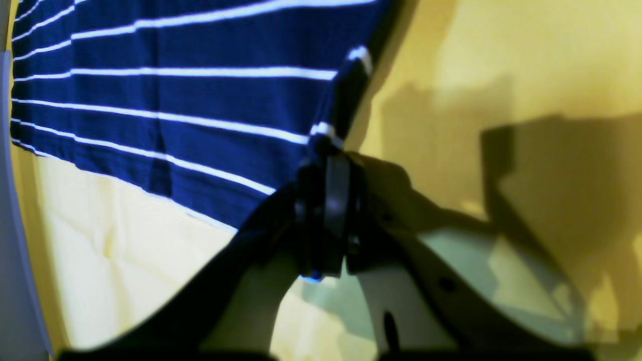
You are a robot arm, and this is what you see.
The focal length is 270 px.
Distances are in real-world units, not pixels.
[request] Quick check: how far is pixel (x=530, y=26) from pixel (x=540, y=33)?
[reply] About 0.4 centimeters.
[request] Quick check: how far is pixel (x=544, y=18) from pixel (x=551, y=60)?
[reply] About 1.3 centimeters.
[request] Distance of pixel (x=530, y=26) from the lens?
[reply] About 8.3 centimeters.
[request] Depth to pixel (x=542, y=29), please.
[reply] About 8.2 centimeters.
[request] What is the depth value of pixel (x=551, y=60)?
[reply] About 8.2 centimeters.
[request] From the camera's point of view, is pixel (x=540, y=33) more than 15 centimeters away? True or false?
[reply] False.
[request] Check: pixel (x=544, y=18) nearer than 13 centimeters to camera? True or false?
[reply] True.
